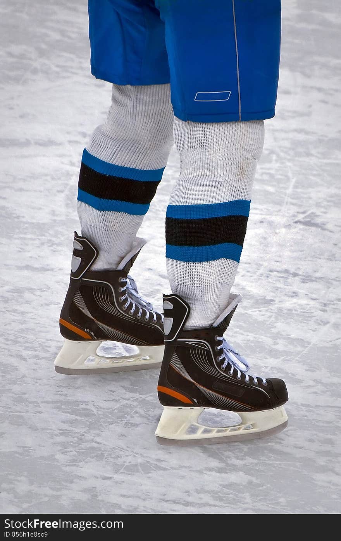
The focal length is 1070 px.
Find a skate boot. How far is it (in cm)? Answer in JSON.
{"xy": [211, 383], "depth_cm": 233.2}
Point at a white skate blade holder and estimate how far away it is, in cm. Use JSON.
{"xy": [202, 435], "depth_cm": 233.6}
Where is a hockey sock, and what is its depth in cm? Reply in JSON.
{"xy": [209, 212], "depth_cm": 224.9}
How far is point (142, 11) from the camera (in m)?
2.35
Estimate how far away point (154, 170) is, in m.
2.57
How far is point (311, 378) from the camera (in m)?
2.61
